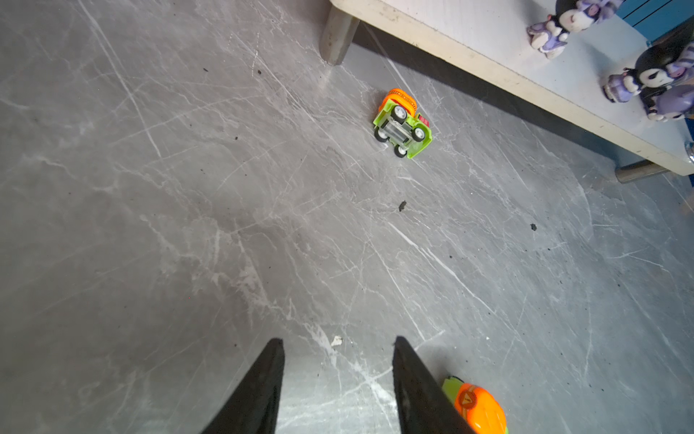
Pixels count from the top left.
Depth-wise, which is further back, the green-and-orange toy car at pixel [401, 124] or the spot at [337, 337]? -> the green-and-orange toy car at pixel [401, 124]
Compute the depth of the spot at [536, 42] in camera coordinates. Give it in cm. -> 22 centimetres
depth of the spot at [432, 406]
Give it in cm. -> 6 centimetres
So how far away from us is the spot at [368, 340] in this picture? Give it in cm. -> 17 centimetres
